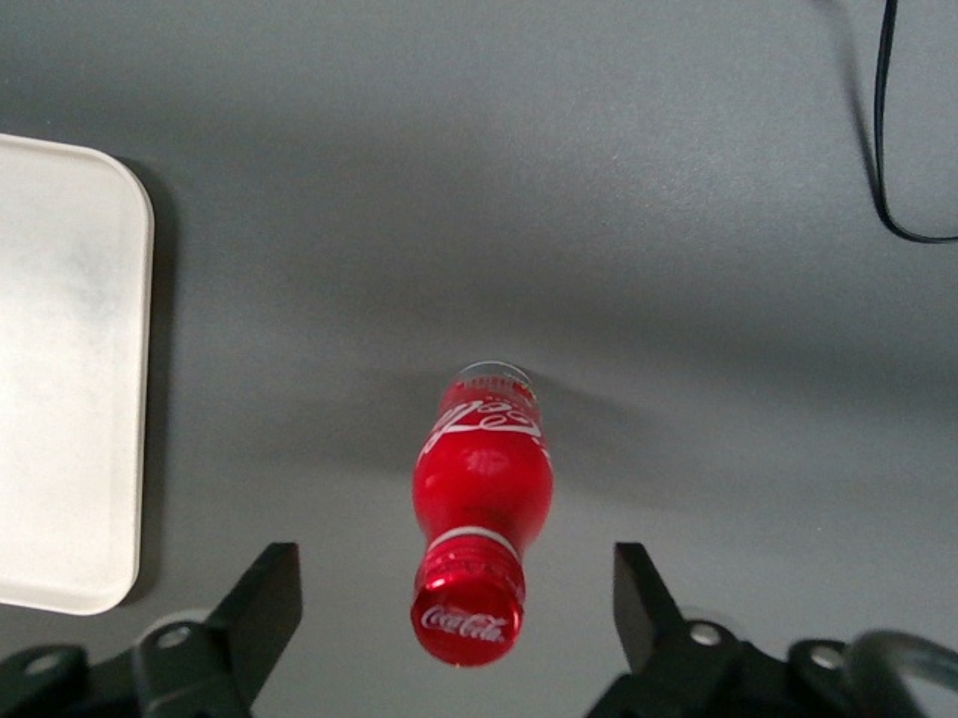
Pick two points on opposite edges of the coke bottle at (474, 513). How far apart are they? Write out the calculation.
True size ≈ 4.2 cm
Edge pixels: (416, 513), (545, 514)
Size in the image = √((545 - 416)² + (514 - 513)²) = 129 px
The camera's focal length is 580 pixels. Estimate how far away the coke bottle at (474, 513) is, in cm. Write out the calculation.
Depth = focal length × true size / size in the image = 580 × 4.2 / 129 = 18.9 cm
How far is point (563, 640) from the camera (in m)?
0.338
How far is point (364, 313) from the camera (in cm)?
30.6
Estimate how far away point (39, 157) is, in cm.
29.5
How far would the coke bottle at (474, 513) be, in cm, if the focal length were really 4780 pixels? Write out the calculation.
Depth = focal length × true size / size in the image = 4780 × 4.2 / 129 = 155.6 cm
